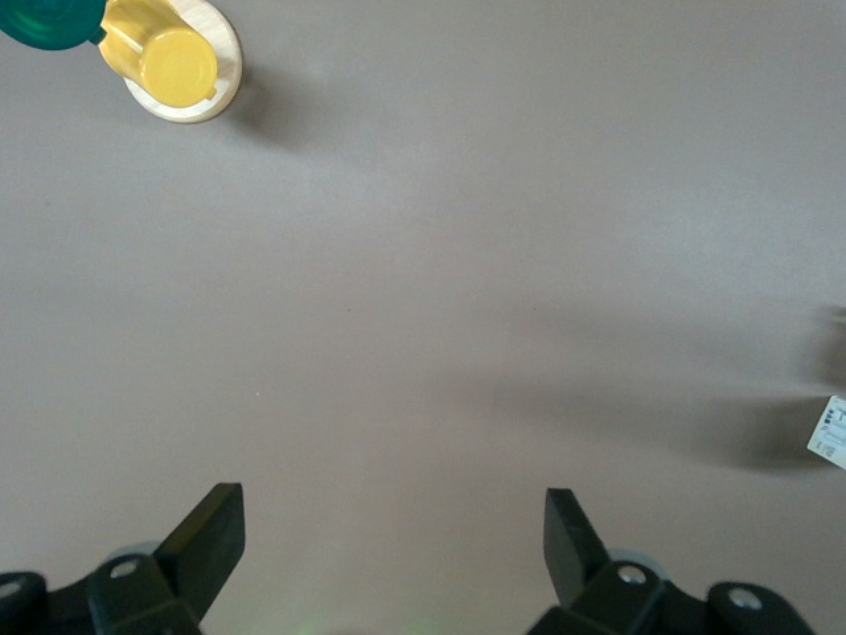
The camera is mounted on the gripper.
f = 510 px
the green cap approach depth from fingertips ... 0.176 m
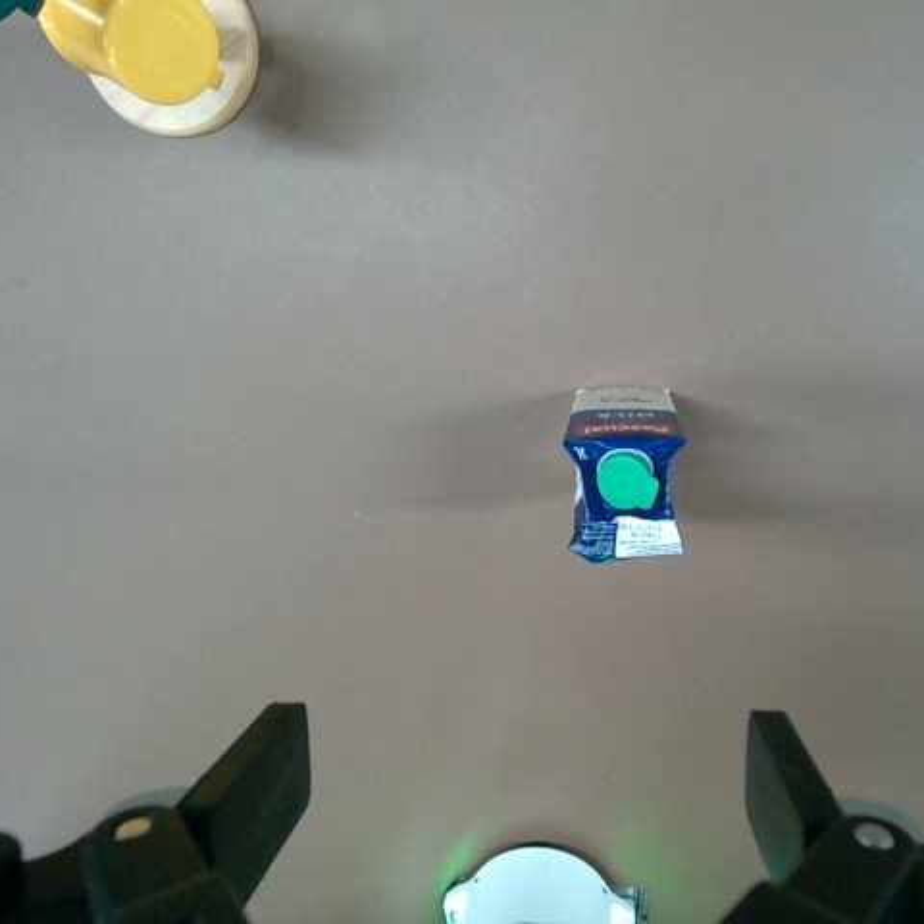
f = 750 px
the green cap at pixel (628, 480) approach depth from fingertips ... 0.259 m
